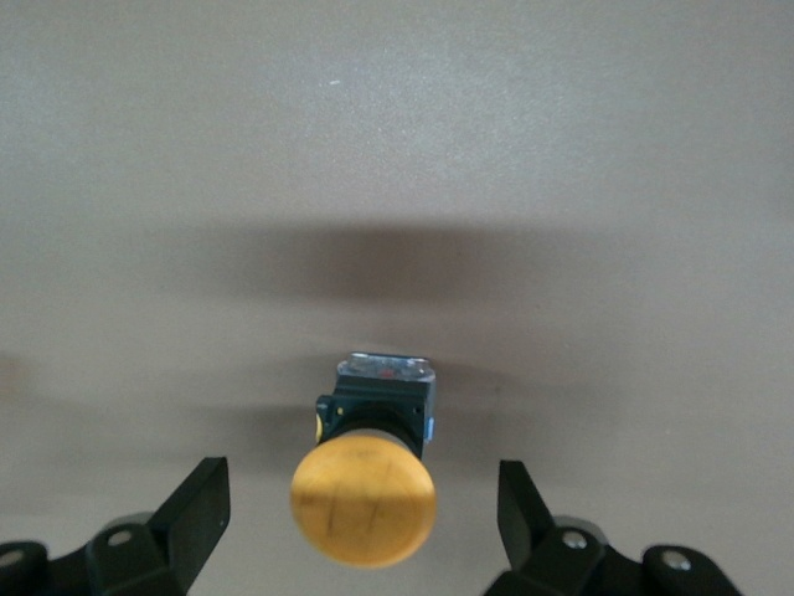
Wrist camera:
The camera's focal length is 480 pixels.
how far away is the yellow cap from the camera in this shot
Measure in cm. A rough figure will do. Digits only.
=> 12
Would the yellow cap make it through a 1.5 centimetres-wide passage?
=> no
